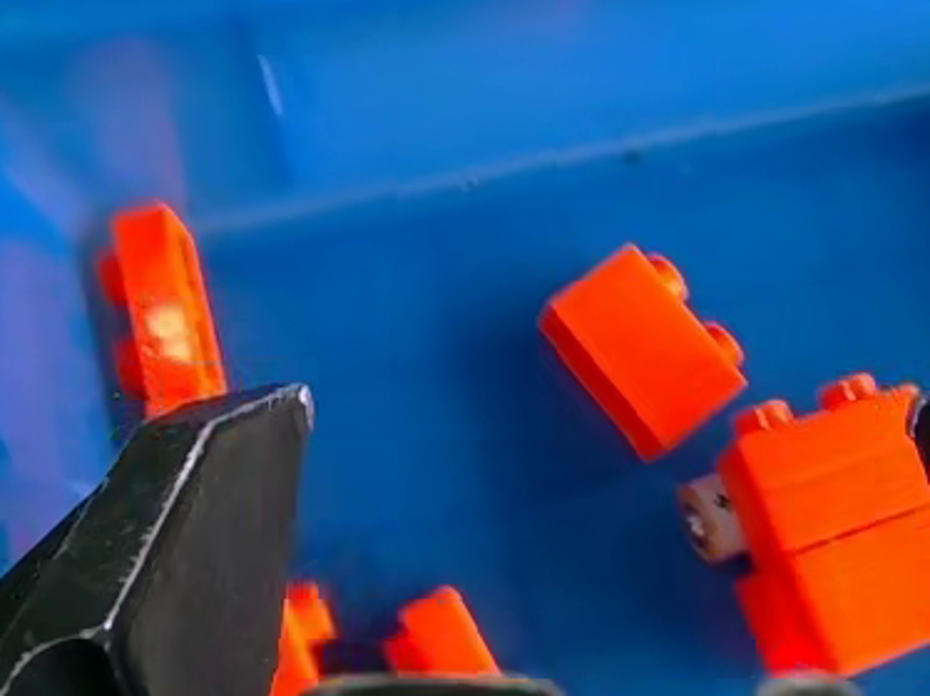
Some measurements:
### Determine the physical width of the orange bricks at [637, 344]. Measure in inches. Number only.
0.8

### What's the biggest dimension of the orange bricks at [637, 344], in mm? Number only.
30

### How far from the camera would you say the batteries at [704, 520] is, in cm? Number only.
16.0

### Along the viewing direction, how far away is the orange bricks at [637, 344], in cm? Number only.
15.5

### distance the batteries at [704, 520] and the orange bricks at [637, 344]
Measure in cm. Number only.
3.1

